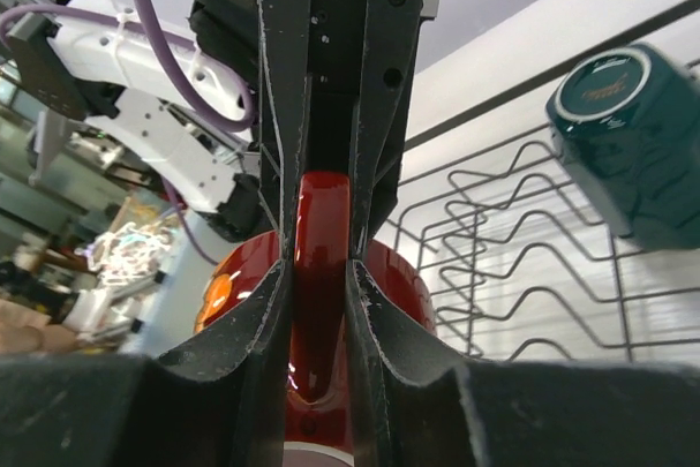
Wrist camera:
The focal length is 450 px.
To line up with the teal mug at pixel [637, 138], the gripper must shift right.
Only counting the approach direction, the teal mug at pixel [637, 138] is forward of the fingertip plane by 8.9 cm.
